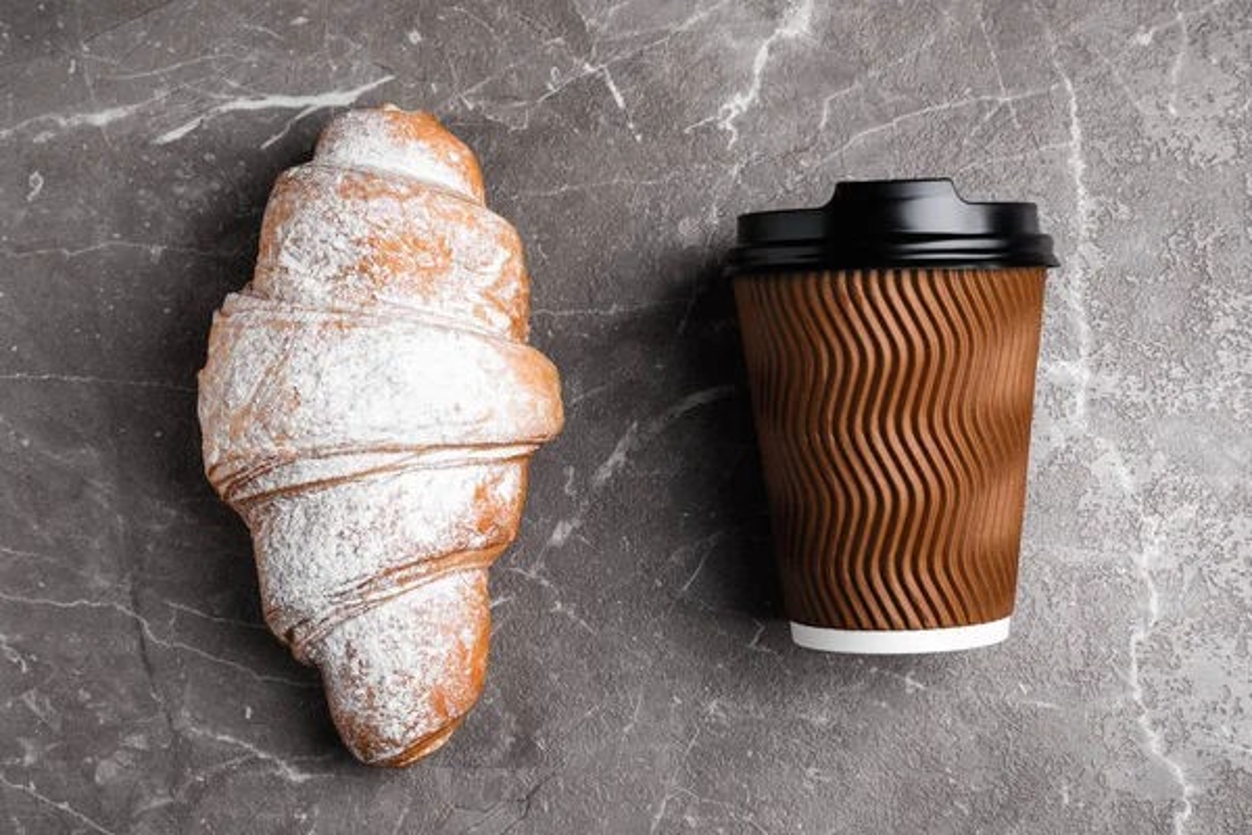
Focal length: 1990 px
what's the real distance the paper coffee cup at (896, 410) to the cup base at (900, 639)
62 millimeters.
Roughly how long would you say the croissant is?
171 millimeters.
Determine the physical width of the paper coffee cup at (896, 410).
73 millimeters.
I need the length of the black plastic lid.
78 millimeters.
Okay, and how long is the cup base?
58 millimeters.
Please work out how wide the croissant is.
94 millimeters.
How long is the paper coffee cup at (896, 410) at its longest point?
123 millimeters.
